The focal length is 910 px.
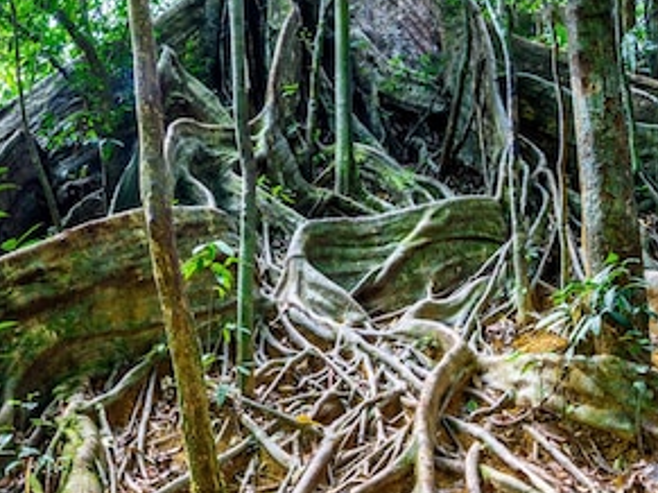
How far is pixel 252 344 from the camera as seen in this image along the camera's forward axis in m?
4.42

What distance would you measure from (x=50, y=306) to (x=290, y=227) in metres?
1.84

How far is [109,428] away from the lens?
14.6 feet

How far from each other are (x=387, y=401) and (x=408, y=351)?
524 mm

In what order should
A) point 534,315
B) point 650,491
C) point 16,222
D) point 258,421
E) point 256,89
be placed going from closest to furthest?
point 650,491 < point 258,421 < point 534,315 < point 16,222 < point 256,89

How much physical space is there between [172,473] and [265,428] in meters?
0.49

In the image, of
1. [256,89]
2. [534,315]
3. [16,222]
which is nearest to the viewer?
[534,315]

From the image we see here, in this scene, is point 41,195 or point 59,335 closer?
point 59,335

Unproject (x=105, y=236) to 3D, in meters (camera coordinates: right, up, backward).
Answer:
(-1.28, 0.06, -5.13)

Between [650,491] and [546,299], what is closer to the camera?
[650,491]

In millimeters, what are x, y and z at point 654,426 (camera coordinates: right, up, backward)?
(1309, -727, -3763)

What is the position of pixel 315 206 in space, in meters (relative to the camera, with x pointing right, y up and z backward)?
(-0.11, 0.29, -6.70)

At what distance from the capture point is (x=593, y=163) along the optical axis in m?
4.07

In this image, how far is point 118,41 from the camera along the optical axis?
735cm

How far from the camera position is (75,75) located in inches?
283

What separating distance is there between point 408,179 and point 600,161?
291 centimetres

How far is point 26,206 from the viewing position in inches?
278

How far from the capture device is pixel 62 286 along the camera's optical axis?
4.85m

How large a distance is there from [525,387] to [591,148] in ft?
3.60

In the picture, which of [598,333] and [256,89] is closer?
[598,333]

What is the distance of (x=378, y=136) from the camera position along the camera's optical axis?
7.93 m

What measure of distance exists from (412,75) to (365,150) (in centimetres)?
118

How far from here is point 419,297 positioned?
5.66 meters
